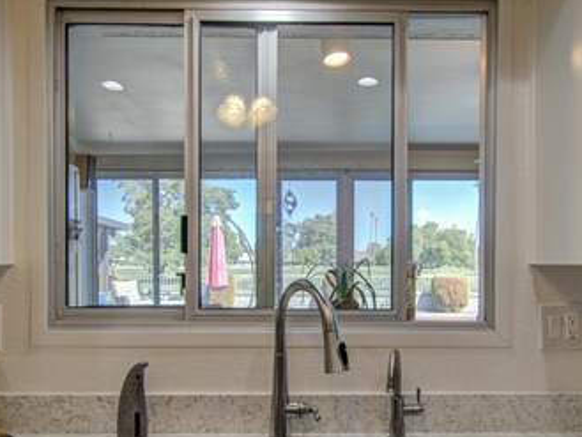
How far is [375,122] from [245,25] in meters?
1.12

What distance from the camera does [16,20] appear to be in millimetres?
1463

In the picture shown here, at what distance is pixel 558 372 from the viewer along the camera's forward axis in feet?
4.34

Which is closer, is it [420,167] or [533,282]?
[533,282]

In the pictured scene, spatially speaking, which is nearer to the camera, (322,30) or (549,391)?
(549,391)

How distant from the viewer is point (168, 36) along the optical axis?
1601 mm

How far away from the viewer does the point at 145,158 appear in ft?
6.72

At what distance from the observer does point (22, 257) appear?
56.0 inches

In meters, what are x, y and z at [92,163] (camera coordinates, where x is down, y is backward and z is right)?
(-0.18, -1.78, -0.68)

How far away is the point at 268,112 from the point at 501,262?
809 millimetres

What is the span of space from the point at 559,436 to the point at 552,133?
82 centimetres

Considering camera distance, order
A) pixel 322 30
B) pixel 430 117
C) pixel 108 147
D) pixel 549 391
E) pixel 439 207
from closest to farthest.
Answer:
pixel 549 391 < pixel 322 30 < pixel 108 147 < pixel 430 117 < pixel 439 207

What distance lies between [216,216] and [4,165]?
598 millimetres

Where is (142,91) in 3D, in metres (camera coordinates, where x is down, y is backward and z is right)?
(-0.49, -2.02, -0.58)

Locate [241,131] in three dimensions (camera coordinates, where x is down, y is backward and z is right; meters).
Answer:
(-0.26, -1.56, -0.15)

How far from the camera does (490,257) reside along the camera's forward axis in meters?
1.40

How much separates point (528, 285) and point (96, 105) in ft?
5.00

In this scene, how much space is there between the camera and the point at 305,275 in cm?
163

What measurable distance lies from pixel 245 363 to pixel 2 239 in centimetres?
74

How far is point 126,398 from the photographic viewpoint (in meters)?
1.24

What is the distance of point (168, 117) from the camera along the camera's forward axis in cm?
178

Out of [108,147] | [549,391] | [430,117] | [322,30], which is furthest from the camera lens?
[430,117]

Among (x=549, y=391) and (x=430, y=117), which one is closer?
(x=549, y=391)
